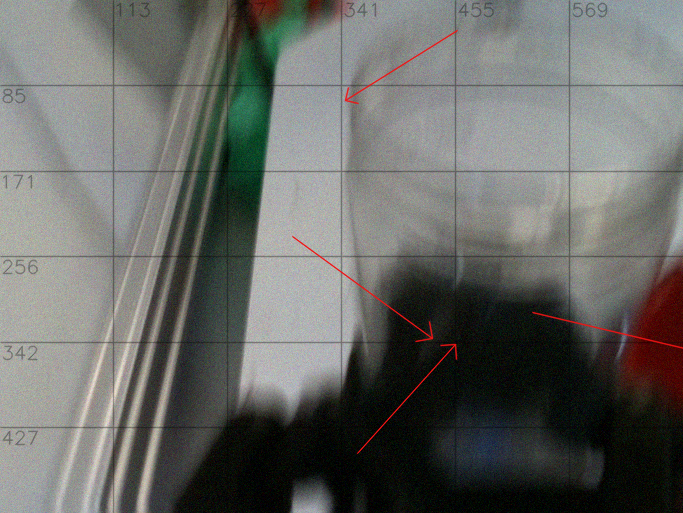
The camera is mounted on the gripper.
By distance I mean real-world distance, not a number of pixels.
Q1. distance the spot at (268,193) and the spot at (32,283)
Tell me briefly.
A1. Straight-line distance, the spot at (268,193) to the spot at (32,283): 9.1in.

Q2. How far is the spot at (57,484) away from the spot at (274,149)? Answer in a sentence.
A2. Measured in 3D, the distance from the spot at (57,484) to the spot at (274,149) is 13.8in.

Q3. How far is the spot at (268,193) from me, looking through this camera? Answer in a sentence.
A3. The photo places the spot at (268,193) at a depth of 23.5in.

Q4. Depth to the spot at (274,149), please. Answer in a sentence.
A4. The distance from the camera to the spot at (274,149) is 25.2in.

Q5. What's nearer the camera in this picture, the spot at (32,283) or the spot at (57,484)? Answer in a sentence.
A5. Of the spot at (57,484) and the spot at (32,283), the one nearer the lens is the spot at (57,484).

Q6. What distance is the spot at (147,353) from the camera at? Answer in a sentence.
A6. In this image, the depth of the spot at (147,353) is roughly 22.8in.

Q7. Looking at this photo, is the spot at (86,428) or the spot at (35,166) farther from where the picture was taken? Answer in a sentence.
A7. Of the spot at (86,428) and the spot at (35,166), the one with the larger depth is the spot at (35,166).

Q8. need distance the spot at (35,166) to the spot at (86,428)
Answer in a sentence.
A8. Going straight from the spot at (35,166) to the spot at (86,428) covers 10.6in.

